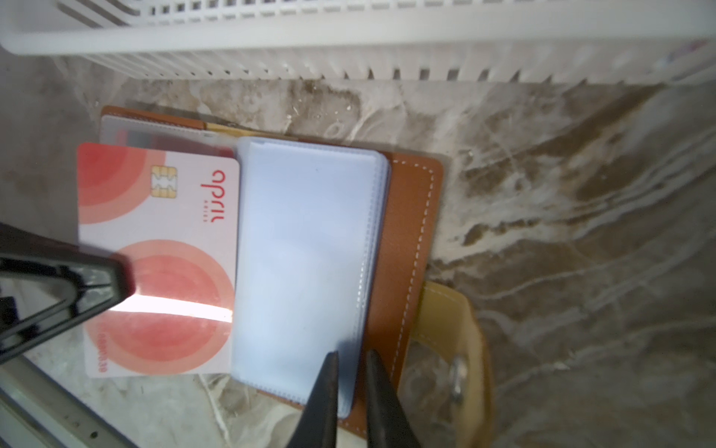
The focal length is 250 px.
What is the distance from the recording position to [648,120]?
0.08 meters

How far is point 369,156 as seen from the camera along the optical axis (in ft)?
0.29

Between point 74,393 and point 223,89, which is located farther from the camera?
point 74,393

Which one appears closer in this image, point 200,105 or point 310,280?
point 310,280

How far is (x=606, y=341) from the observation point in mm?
81

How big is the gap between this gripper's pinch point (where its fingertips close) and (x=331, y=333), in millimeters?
13

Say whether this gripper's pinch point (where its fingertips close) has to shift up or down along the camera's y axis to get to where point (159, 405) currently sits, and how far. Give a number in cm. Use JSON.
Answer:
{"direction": "down", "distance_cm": 3.8}

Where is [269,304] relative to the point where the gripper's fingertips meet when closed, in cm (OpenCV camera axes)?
(-3.2, -2.0, 0.6)

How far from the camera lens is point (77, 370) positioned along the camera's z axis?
0.15 m

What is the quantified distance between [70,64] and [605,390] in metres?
0.28

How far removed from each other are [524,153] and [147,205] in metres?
0.14

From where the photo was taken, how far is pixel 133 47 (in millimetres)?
75

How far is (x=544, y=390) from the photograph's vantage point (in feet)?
0.28

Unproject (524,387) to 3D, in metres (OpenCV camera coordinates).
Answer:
(0.060, 0.054, 0.087)

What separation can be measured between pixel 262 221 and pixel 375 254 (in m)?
0.05

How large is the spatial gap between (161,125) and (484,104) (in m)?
0.13

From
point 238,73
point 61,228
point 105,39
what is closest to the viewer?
point 105,39

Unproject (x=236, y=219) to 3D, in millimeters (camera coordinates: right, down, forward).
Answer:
(-47, -1, 102)

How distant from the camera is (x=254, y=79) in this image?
4.39 inches

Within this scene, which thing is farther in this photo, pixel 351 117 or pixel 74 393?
pixel 74 393

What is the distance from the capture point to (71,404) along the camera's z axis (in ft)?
0.49

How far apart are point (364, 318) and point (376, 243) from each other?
2.6 centimetres

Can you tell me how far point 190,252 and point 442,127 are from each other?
108 mm

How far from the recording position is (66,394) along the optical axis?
0.15 meters

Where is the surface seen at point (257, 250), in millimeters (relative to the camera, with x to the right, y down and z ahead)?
(-38, 10, 101)

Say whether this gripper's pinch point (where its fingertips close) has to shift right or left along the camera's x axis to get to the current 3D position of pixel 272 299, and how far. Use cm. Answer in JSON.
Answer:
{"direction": "left", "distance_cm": 3.1}

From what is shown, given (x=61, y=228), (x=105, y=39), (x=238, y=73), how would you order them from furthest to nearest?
(x=61, y=228)
(x=238, y=73)
(x=105, y=39)
